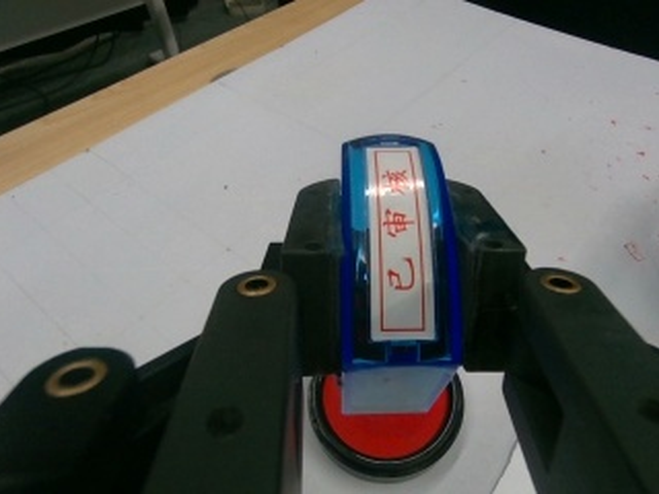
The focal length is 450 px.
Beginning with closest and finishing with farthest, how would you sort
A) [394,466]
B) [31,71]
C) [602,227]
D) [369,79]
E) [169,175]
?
[394,466]
[602,227]
[169,175]
[369,79]
[31,71]

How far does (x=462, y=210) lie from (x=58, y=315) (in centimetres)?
23.3

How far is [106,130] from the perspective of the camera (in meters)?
0.37

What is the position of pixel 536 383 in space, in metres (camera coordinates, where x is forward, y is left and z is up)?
(0.074, -0.036, -0.024)

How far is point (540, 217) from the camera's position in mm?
277

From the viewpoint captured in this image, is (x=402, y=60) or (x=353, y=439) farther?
(x=402, y=60)

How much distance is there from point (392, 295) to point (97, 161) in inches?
12.01

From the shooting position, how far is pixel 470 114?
1.151ft

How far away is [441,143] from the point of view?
0.33 meters

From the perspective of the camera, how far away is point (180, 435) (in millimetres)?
51

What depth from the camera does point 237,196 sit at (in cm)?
29.9

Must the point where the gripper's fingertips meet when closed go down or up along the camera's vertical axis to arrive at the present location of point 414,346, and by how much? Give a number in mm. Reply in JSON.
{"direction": "down", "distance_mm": 24}

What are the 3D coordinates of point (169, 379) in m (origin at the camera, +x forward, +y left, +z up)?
(0.073, 0.025, -0.021)

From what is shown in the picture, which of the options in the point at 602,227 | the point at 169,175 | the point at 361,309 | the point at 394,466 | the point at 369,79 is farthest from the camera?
the point at 369,79

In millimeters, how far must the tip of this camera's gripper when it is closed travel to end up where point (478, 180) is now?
219

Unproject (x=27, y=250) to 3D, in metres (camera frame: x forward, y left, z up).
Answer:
(0.276, 0.177, -0.002)

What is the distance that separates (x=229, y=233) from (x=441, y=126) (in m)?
0.18

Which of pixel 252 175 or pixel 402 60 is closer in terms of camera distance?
pixel 252 175

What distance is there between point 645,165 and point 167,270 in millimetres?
330

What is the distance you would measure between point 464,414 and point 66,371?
0.18m

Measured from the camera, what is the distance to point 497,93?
368mm

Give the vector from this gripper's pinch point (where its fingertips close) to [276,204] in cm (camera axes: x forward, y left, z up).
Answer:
(18.6, 4.6, 2.3)

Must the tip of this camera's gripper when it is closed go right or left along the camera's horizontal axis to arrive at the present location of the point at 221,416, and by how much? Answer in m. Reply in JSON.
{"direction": "left", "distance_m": 0.026}

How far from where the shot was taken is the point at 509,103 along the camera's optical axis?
35.9 cm

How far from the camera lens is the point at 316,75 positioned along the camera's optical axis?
0.39 meters

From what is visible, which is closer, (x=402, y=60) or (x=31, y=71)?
(x=402, y=60)
